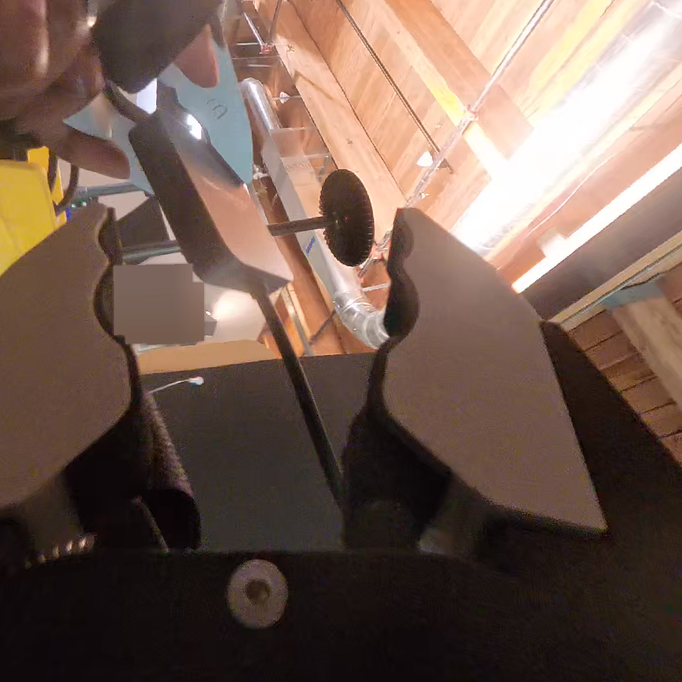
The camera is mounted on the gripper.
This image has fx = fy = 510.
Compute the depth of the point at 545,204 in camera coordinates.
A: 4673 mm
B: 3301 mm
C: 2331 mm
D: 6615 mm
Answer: C: 2331 mm
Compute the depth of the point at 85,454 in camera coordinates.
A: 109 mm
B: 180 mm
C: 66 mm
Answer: C: 66 mm
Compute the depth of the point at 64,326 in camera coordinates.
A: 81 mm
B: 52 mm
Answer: A: 81 mm
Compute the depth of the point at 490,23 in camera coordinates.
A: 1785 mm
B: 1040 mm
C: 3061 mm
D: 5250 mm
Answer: C: 3061 mm
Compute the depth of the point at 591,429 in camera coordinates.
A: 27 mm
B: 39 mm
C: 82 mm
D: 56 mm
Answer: C: 82 mm
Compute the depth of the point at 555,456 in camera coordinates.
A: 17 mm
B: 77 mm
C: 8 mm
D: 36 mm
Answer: B: 77 mm
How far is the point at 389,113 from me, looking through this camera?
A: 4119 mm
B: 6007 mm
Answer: A: 4119 mm
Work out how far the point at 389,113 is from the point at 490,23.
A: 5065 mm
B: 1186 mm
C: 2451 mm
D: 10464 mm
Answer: B: 1186 mm
